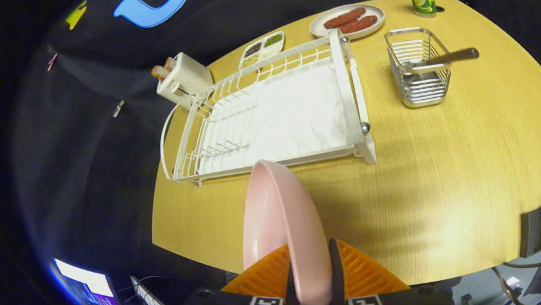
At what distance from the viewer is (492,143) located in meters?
0.154

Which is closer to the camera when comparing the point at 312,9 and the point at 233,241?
the point at 233,241

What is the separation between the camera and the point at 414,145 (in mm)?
229

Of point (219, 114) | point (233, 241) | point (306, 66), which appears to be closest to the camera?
point (233, 241)

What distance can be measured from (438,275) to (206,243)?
434 mm

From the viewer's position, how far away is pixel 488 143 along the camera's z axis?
15.8 cm

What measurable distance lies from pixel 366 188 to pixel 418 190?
7.0cm

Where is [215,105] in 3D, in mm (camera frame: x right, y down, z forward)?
(-157, -145, 550)

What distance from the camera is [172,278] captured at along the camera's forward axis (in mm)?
825

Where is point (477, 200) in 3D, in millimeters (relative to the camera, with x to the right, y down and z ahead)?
(244, 66, 149)

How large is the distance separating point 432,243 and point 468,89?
27.5 centimetres

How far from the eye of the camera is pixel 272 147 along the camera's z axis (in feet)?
1.208

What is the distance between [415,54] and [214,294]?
39.1 centimetres

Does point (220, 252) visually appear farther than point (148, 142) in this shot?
No

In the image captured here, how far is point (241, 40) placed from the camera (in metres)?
0.708

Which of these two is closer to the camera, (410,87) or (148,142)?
(410,87)

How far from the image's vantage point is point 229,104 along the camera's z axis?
0.514 meters

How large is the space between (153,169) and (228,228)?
81.1cm

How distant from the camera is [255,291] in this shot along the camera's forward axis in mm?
77

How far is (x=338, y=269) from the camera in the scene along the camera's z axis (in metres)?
0.088

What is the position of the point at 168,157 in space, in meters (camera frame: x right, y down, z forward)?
(-0.354, 0.017, 0.653)

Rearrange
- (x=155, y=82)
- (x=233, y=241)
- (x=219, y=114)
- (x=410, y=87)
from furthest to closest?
(x=155, y=82) → (x=219, y=114) → (x=233, y=241) → (x=410, y=87)

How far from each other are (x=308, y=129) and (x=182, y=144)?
28.5cm
